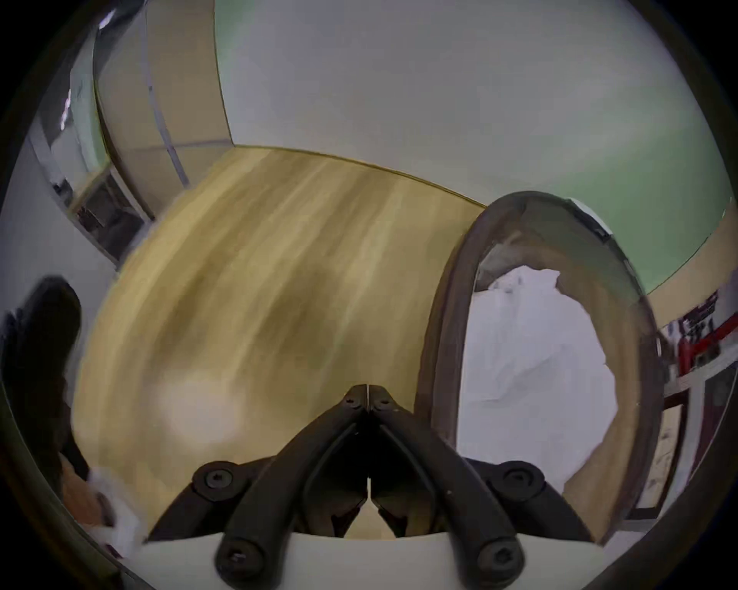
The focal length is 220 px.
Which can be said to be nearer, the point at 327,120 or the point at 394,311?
the point at 394,311

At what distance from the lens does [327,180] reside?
341 mm

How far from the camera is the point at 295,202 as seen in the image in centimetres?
31.0

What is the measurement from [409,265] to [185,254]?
33.1cm

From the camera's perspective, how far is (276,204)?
0.30m

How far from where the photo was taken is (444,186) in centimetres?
34.2

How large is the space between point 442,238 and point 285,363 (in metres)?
0.27

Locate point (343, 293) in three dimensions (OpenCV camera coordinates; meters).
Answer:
(-0.031, -0.002, 0.254)

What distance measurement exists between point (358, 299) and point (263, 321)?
11.3 centimetres

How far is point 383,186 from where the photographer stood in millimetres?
346

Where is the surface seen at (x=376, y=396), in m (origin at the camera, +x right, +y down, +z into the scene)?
(0.003, 0.045, 0.091)

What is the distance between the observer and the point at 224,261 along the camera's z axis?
9.92 inches

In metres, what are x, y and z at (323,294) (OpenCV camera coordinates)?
(-0.053, -0.001, 0.250)

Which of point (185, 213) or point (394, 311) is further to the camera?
point (185, 213)

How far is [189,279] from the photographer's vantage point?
0.23 metres

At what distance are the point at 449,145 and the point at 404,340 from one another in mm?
302

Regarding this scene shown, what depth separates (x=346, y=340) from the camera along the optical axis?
9.07 inches

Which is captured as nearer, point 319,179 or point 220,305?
point 220,305

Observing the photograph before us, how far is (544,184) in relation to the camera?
0.819 ft

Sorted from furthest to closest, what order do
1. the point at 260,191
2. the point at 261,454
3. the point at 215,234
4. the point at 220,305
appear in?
1. the point at 260,191
2. the point at 215,234
3. the point at 220,305
4. the point at 261,454

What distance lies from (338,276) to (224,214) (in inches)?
8.85

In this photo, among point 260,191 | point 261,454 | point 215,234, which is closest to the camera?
point 261,454

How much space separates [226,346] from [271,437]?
0.11 meters
